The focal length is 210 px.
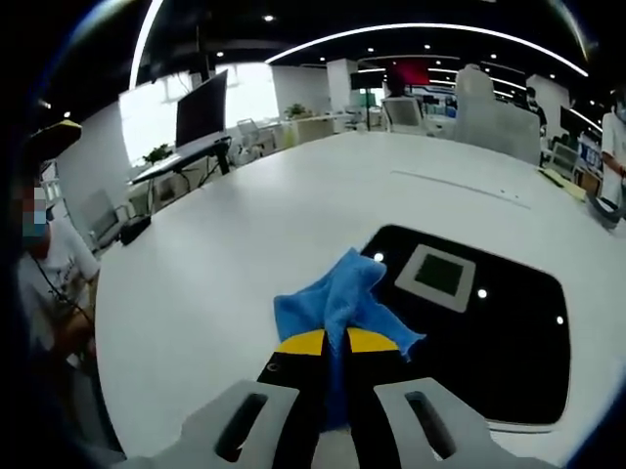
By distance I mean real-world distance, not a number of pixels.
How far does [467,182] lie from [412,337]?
357 millimetres

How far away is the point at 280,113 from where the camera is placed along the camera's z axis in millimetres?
4587

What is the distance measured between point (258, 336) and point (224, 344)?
3.0 centimetres

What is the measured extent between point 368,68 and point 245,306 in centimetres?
741.0

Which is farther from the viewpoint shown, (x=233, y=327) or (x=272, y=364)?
(x=233, y=327)

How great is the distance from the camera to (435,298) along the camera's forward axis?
140mm

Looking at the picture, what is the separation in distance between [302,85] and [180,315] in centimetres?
643.3

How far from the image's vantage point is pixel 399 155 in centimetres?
49.4

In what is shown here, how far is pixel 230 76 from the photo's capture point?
3243 mm

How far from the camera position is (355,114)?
3484 millimetres

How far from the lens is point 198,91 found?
49.9cm

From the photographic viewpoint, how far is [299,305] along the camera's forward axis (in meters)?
0.14

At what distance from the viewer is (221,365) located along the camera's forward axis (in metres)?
0.12

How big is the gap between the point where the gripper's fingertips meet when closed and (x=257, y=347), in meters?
0.07

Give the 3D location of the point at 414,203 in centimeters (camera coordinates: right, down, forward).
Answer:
(12.5, -5.2, 27.1)

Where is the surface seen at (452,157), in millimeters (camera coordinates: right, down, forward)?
(362, -237, 478)

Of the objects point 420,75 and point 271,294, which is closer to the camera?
point 271,294

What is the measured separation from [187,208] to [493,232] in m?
0.55

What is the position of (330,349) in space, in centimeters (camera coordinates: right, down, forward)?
(0.2, 5.7, 9.7)

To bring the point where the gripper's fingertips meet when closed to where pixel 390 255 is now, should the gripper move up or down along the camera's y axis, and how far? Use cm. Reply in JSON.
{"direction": "up", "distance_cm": 4.1}

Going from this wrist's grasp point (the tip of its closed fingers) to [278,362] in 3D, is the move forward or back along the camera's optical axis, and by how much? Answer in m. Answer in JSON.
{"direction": "back", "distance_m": 0.055}

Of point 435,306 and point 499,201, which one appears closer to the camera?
point 435,306

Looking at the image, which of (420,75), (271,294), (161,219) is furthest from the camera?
(420,75)

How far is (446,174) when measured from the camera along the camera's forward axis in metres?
0.37

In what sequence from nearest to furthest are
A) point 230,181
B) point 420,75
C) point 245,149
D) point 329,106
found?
point 230,181 → point 420,75 → point 245,149 → point 329,106

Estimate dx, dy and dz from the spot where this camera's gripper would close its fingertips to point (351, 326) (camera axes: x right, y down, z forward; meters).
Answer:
(0.004, -0.004, -0.015)

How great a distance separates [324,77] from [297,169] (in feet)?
22.28
